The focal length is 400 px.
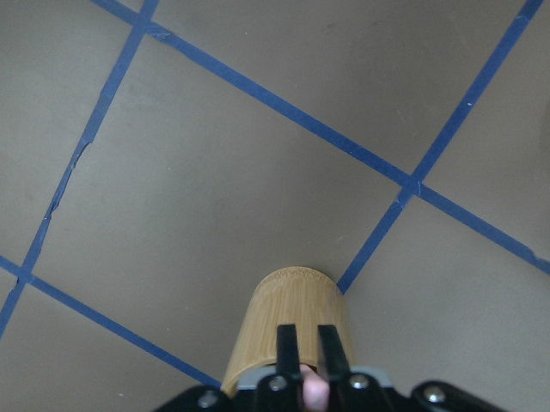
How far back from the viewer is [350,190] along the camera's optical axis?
308mm

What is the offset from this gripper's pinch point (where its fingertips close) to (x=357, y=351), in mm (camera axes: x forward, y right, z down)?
(176, 56, 65)

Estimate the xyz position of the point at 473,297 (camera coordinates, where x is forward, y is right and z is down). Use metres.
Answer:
(0.317, 0.156, 0.073)

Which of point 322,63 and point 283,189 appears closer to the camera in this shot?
point 322,63

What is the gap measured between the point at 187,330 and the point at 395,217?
19.9cm

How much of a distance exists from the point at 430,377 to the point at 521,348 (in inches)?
2.99

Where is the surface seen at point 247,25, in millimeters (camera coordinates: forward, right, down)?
(290, -22, -131)

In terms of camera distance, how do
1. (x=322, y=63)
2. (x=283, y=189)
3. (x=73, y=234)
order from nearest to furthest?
(x=322, y=63) < (x=283, y=189) < (x=73, y=234)

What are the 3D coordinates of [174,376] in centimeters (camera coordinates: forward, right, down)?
(35.7, -9.2, 15.2)

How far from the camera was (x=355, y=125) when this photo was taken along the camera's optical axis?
0.298 metres

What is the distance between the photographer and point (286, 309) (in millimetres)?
258

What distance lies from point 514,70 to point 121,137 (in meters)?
0.295

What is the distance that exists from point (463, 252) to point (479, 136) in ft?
0.292

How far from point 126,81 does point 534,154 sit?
1.013 feet

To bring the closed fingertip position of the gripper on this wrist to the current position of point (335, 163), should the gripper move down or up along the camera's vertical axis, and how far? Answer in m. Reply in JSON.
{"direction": "up", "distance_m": 0.090}

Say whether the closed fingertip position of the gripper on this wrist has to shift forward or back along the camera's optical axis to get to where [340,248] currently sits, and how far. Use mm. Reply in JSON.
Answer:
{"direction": "forward", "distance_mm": 158}

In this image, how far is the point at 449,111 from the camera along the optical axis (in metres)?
0.290

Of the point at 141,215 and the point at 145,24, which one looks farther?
the point at 141,215

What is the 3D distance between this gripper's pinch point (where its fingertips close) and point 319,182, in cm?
16.8

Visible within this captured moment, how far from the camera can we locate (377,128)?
297mm

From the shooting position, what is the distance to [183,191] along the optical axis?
0.320 metres

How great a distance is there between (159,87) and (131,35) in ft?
0.138

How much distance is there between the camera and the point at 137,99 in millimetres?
308

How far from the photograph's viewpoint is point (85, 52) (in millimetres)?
305

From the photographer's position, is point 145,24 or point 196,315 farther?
point 196,315

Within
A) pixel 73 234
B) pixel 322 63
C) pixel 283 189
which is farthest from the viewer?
pixel 73 234

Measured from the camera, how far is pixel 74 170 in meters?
0.325
